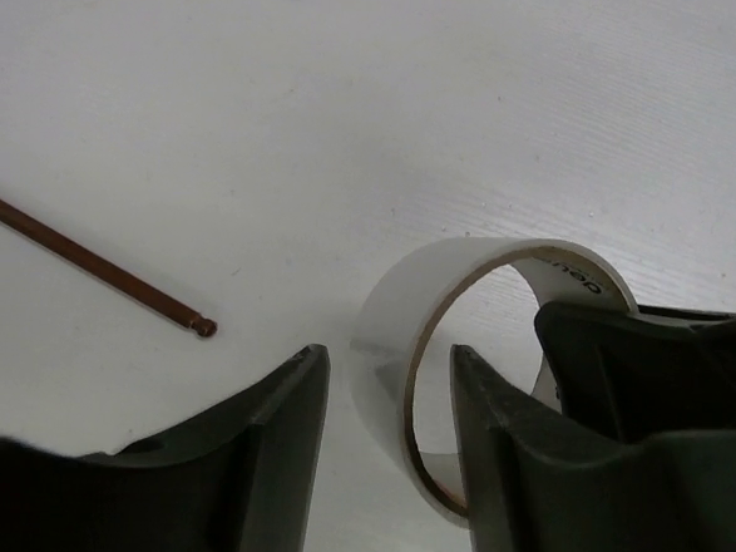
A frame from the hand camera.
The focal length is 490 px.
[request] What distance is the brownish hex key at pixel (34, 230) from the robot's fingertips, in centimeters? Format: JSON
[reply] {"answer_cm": 22.5}
